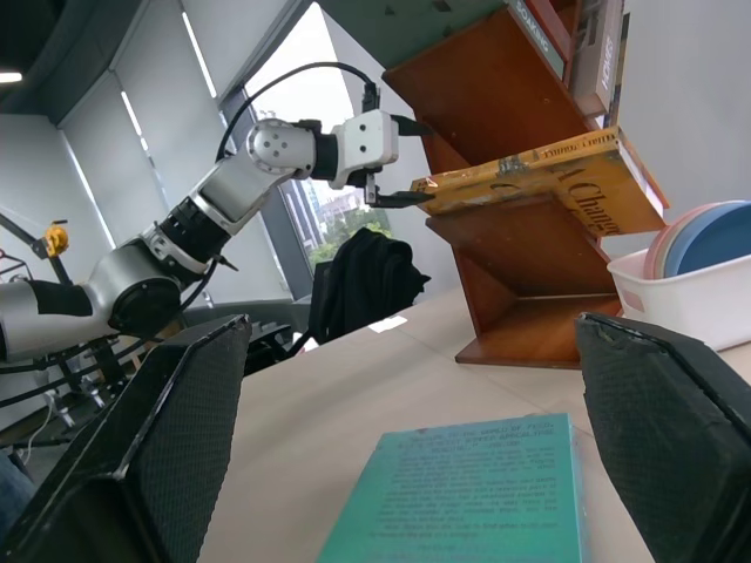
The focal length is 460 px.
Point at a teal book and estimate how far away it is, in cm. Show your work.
Position in the image: (486, 492)
Edge pixels: (354, 488), (579, 488)
Apparent size = 579 - 354 = 225 px
Actual size ≈ 15.1 cm
Distance = focal length · actual size / apparent size = 460 · 15.1 / 225 = 30.9 cm
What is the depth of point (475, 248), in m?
0.546
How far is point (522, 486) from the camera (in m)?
0.281
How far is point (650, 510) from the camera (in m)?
0.072
